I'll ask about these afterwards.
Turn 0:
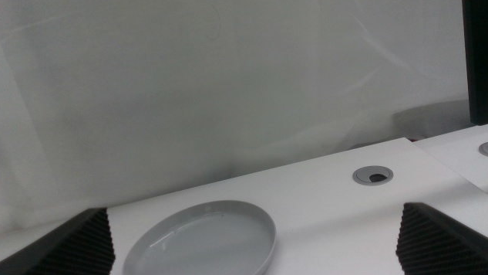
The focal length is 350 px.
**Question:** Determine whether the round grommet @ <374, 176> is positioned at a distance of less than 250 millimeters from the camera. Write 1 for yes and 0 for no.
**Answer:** 0

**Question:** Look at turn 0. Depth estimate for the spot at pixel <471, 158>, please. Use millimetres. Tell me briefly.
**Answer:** I'd estimate 537 millimeters.

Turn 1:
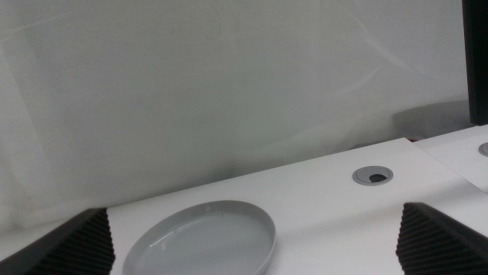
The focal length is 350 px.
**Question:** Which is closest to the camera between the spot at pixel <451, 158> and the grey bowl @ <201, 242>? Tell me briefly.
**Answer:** That's the grey bowl @ <201, 242>.

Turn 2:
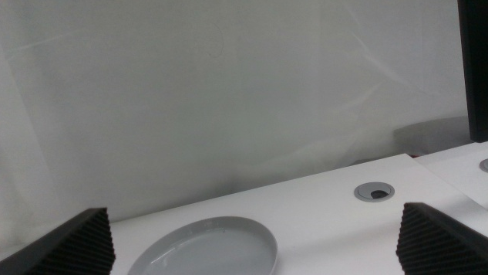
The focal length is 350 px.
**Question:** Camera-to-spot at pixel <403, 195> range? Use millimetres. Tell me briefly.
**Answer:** Somewhere near 504 millimeters.

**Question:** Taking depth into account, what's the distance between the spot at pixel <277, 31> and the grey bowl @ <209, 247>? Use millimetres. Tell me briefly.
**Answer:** About 350 millimeters apart.

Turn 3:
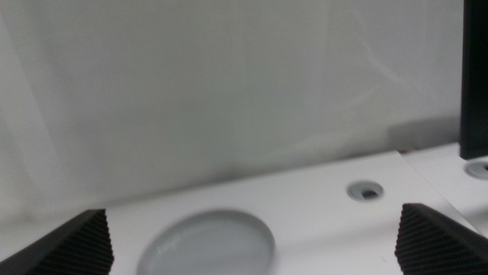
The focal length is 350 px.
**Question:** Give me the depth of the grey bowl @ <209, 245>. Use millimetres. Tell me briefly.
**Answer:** It's roughly 493 millimeters from the lens.

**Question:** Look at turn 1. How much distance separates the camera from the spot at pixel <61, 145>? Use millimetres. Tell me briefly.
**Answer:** 582 millimeters from the camera.

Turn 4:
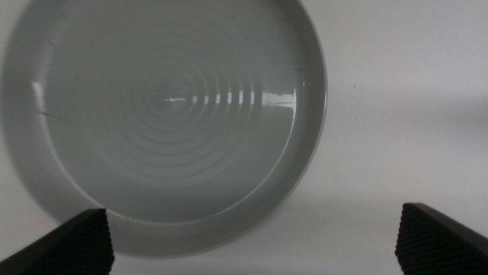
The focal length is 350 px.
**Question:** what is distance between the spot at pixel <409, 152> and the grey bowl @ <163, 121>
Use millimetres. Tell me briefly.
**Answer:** Roughly 146 millimeters.

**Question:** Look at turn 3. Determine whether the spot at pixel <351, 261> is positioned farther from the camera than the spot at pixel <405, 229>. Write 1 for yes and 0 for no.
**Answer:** 1

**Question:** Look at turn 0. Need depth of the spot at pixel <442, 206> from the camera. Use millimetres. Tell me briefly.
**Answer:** I'd say 425 millimeters.

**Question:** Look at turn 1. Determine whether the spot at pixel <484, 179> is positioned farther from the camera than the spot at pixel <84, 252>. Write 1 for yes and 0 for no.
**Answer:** 1

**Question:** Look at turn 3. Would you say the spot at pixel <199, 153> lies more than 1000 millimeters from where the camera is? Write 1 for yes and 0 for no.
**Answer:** 0

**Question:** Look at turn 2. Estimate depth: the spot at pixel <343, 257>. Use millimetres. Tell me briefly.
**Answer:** Around 405 millimeters.

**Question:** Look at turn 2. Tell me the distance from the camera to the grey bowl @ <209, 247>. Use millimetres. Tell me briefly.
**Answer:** Somewhere near 476 millimeters.

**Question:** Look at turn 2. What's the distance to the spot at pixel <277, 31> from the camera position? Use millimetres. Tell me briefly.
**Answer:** Roughly 568 millimeters from the viewpoint.

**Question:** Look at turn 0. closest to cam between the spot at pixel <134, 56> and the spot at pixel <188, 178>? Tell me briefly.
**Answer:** The spot at pixel <134, 56> is closer.

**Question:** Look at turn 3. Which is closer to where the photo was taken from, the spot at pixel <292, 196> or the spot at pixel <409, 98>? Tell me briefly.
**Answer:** That would be the spot at pixel <292, 196>.

